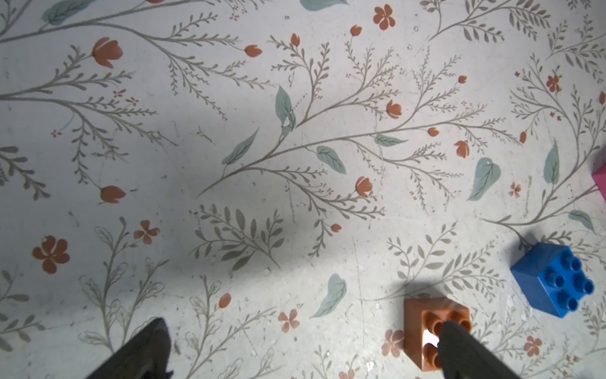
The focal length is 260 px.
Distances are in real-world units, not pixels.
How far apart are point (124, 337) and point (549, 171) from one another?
0.29 meters

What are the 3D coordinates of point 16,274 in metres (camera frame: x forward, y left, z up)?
(0.137, 0.144, -0.040)

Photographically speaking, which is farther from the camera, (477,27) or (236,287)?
(477,27)

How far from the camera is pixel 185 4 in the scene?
0.16 m

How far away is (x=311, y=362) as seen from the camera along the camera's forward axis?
15.5 cm

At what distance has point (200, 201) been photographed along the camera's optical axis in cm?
15.2

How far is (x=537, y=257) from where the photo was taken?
17.2 cm

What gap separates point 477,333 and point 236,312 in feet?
0.52

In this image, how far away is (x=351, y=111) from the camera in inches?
6.61

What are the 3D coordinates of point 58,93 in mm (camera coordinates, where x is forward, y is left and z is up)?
(145, 132, 49)

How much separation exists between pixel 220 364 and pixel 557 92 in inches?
11.59

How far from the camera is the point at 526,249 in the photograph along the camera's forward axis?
0.594ft

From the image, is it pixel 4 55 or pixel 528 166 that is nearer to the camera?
pixel 4 55

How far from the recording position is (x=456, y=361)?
0.272 ft

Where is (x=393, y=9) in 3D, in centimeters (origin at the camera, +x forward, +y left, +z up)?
(17.7, -6.3, 11.6)

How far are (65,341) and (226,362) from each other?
3.20 inches

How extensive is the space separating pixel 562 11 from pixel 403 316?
0.25 meters

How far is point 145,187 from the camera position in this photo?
0.15m

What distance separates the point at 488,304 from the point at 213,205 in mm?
190

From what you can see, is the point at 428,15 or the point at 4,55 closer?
the point at 4,55

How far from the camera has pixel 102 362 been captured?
0.460 ft
